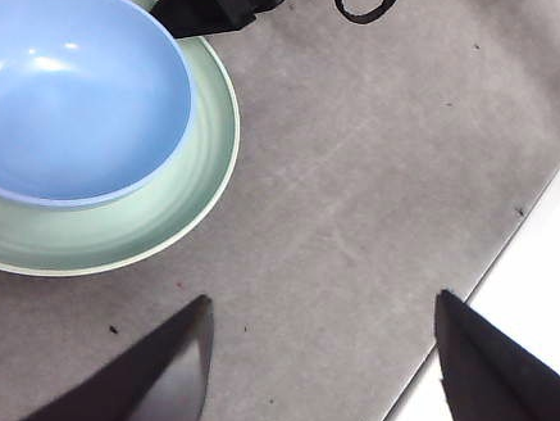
(1) Lateral offset direction of the blue bowl at (50, 89) relative to the TCP: left or right?
Solution: left
(2) Left or right: which way must the jaws travel to line up with the green plate at (1, 234)?
Solution: left
(3) How far into the scene is the green plate at (1, 234), counting from the camera? No need to be exact.
Solution: roughly 314 millimeters
